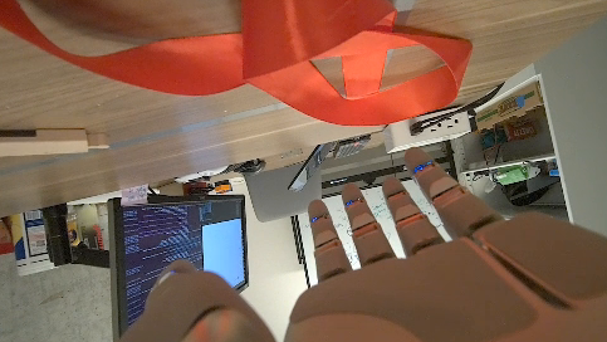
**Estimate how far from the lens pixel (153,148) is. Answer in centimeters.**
Approx. 37.5 centimeters

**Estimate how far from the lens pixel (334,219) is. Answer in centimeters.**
Approx. 198.9 centimeters

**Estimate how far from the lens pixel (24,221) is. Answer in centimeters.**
Approx. 91.6 centimeters

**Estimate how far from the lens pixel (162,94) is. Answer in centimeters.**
Approx. 23.8 centimeters

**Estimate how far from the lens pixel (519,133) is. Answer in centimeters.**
Approx. 167.9 centimeters

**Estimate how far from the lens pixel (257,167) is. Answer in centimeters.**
Approx. 101.9 centimeters

